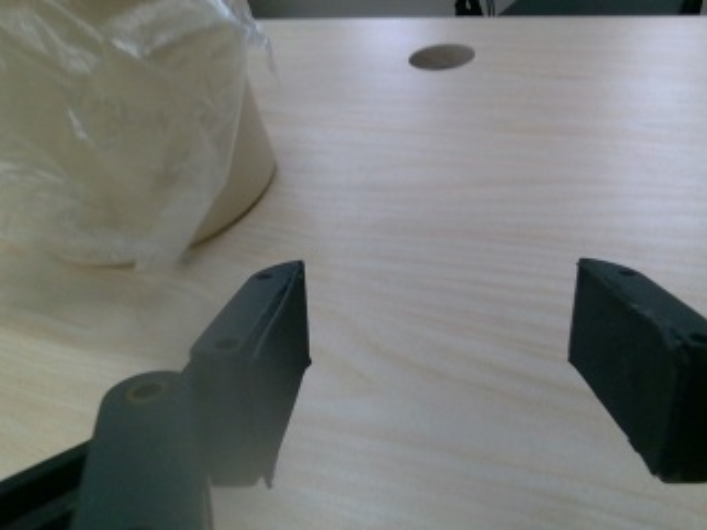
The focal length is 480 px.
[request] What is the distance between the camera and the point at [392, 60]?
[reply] Approximately 36.4 centimetres.
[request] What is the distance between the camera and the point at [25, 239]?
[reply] Approximately 22.2 centimetres.
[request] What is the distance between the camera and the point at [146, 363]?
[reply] Approximately 19.2 centimetres.
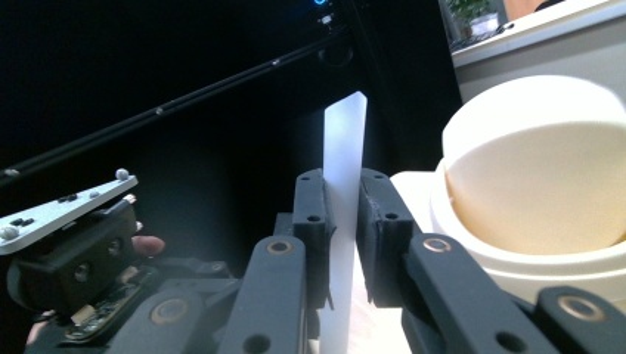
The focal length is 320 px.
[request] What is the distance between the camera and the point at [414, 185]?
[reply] Approximately 63.4 centimetres.
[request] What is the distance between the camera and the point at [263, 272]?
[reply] Approximately 6.4 centimetres.
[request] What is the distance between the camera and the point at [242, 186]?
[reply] Approximately 144.0 centimetres.
